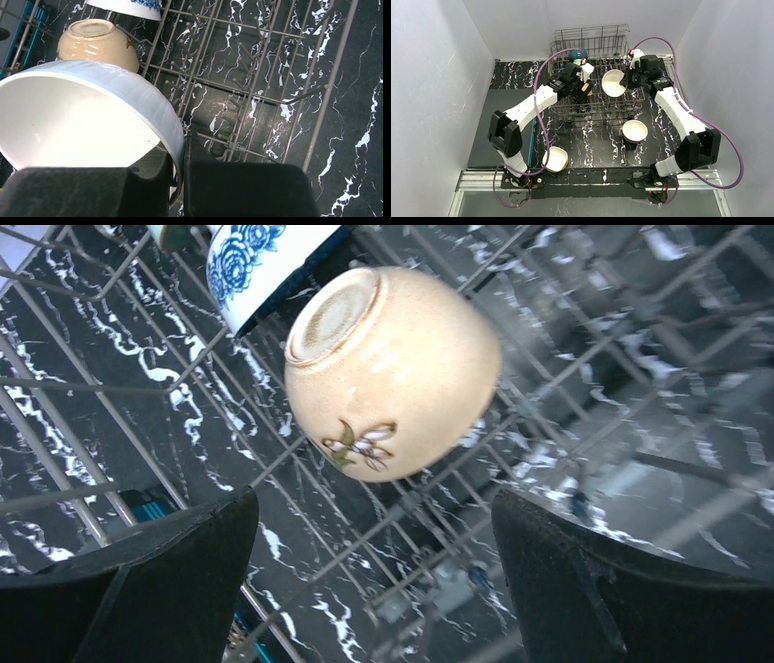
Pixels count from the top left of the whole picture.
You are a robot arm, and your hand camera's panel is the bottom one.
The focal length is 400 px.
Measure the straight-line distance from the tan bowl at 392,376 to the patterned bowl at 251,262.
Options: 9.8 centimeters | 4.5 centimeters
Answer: 9.8 centimeters
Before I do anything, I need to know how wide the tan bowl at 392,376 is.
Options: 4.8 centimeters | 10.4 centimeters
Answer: 10.4 centimeters
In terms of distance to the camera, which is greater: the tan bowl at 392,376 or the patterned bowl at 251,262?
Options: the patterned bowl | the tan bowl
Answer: the patterned bowl
